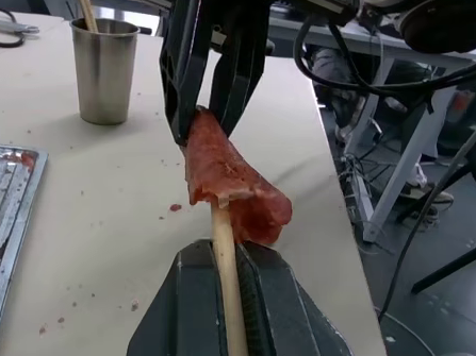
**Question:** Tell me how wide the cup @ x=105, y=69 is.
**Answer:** 2.1 inches

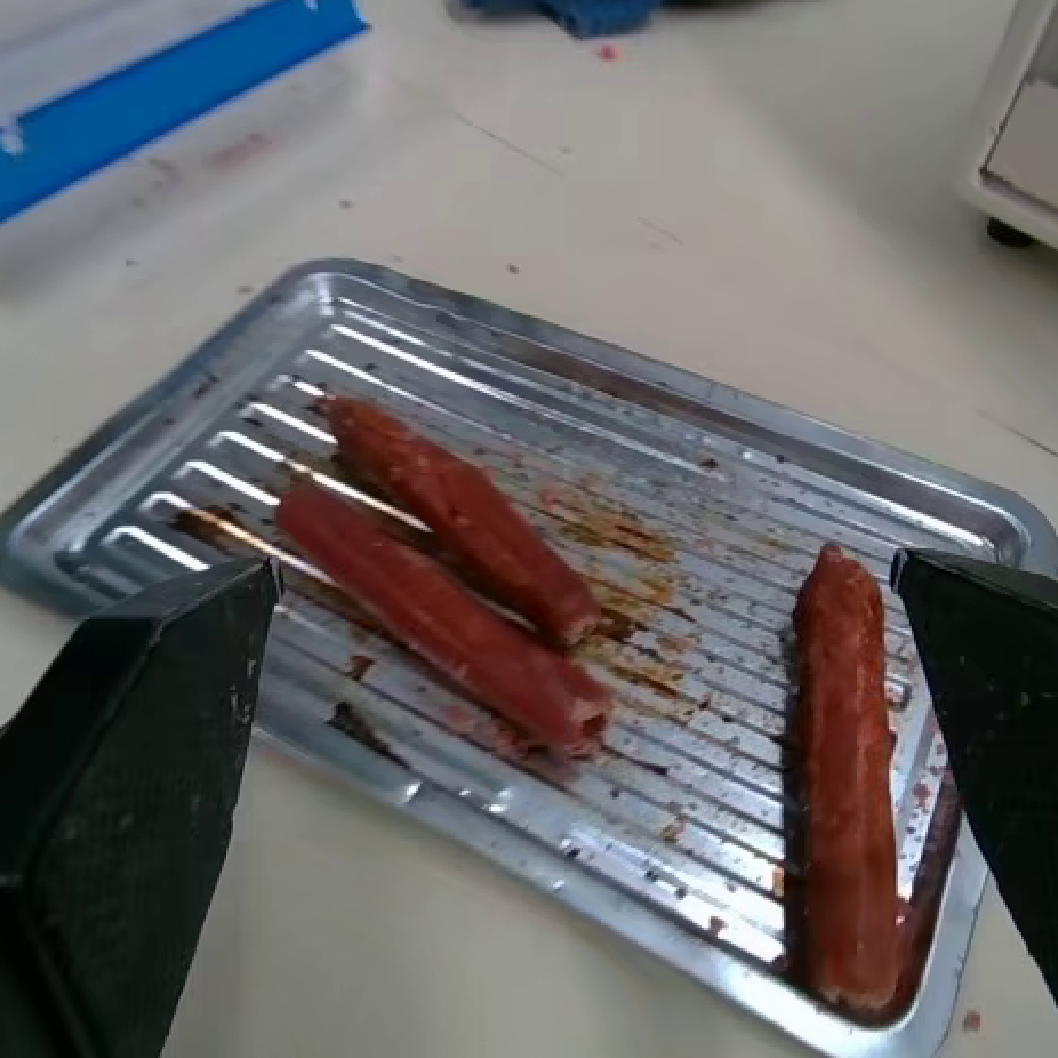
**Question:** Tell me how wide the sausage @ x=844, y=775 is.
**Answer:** 0.7 inches

